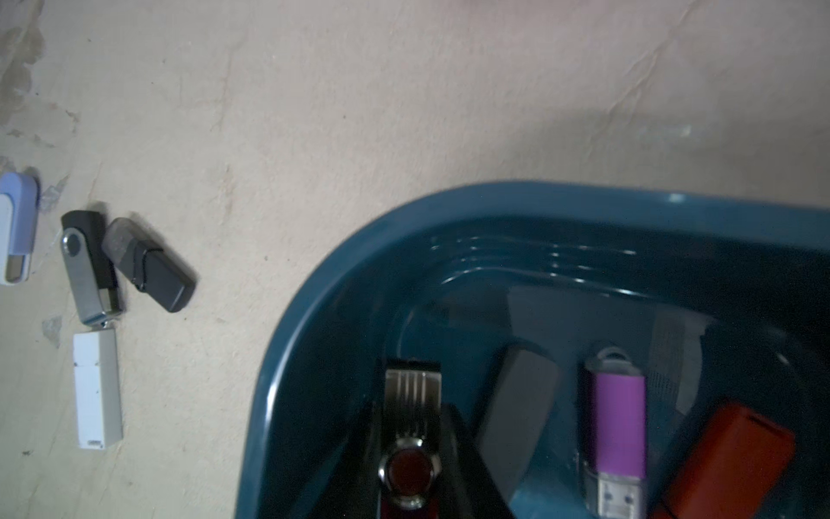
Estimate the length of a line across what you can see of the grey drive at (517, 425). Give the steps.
Physical size ≈ 2.1 cm
Opposite edges: (484, 413), (541, 434)
Apparent size = √((541 - 484)² + (434 - 413)²) = 61 px
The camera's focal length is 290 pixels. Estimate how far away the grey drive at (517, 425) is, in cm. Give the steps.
Depth = focal length · physical size / apparent size = 290 · 2.1 / 61 = 10.0 cm
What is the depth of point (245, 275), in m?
0.140
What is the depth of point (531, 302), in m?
0.109
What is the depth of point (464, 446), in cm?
7.4
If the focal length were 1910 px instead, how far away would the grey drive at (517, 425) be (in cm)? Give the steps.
Depth = focal length · physical size / apparent size = 1910 · 2.1 / 61 = 65.8 cm
